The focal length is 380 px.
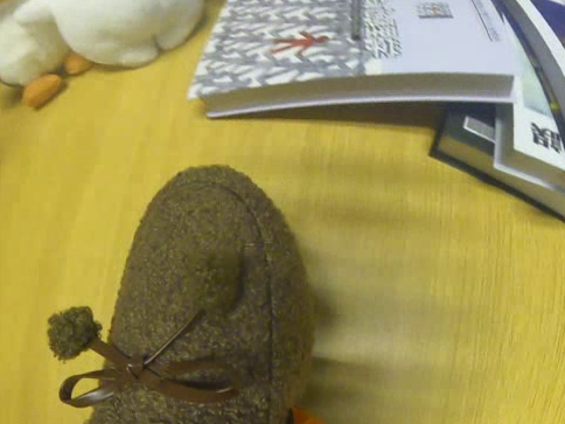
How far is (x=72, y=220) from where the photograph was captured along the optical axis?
31.4cm

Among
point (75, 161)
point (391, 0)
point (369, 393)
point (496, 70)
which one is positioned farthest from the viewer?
point (75, 161)

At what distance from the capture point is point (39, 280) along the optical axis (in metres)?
0.298

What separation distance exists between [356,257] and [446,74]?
6.51 inches

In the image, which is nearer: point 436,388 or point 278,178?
point 436,388

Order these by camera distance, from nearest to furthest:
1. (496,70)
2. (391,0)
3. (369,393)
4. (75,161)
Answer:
(496,70)
(369,393)
(391,0)
(75,161)

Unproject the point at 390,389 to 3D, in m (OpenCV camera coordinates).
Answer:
(0.079, 0.143, 0.239)

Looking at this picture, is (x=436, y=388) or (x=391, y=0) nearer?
(x=436, y=388)

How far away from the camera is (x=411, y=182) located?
297 mm

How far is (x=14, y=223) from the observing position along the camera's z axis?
32.0cm

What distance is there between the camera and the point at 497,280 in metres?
0.257

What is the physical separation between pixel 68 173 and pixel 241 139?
17.3cm

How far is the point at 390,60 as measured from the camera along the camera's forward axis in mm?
242

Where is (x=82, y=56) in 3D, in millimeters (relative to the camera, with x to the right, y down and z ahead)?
(-215, -206, 351)

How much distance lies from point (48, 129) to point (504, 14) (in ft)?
1.532

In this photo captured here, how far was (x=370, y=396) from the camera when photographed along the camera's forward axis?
9.41 inches

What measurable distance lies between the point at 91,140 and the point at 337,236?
0.257 metres

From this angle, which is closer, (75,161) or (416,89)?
(416,89)

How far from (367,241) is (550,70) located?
0.219 meters

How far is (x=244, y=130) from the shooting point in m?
0.325

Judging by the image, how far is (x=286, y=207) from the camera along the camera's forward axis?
0.299 m

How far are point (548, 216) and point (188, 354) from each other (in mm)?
305

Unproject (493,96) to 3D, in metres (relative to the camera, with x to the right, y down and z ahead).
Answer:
(0.148, -0.100, 0.234)
